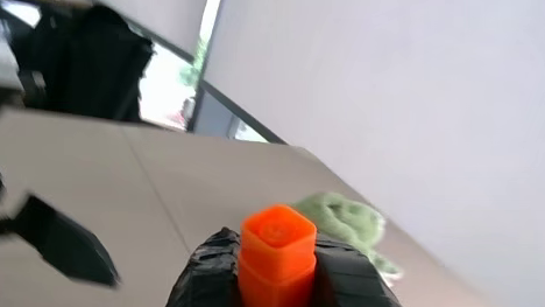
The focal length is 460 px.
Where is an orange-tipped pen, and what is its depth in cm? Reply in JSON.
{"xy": [276, 249], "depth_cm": 6.9}
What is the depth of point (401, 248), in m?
0.656
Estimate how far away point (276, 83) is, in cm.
108.6
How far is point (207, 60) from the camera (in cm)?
138.7
